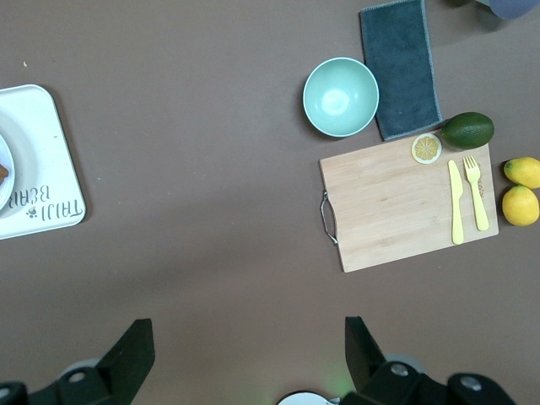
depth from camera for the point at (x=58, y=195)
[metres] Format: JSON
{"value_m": 0.621}
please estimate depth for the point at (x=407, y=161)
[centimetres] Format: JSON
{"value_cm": 62.9}
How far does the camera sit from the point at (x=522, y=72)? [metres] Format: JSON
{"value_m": 0.617}
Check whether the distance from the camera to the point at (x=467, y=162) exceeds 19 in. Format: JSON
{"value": true}
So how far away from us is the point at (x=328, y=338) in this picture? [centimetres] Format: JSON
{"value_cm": 69.7}
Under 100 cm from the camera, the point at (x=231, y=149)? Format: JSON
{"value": true}
